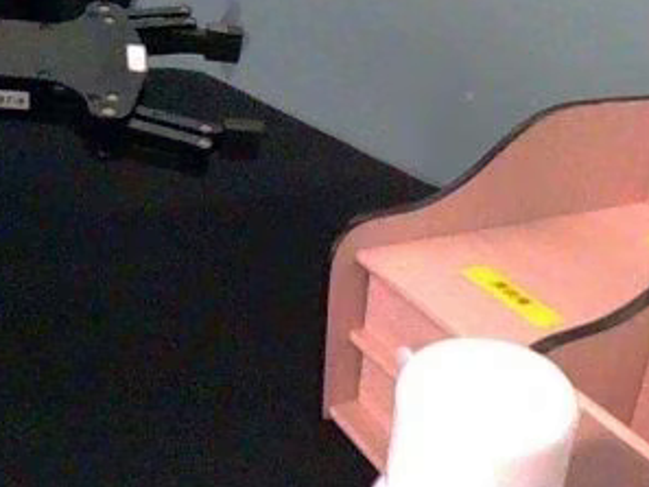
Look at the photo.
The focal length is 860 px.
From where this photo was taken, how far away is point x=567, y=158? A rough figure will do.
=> Roughly 0.40 meters.
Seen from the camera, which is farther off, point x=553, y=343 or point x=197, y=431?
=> Point x=197, y=431 lies farther out.
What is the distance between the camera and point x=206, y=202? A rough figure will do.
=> Close to 0.61 meters.
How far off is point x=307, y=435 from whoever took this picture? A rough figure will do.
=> Looks like 0.38 meters.
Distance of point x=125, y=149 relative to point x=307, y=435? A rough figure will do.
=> Around 0.15 meters, point to point.
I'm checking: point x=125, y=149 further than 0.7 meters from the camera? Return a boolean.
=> false
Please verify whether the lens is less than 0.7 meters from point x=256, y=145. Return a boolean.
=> true
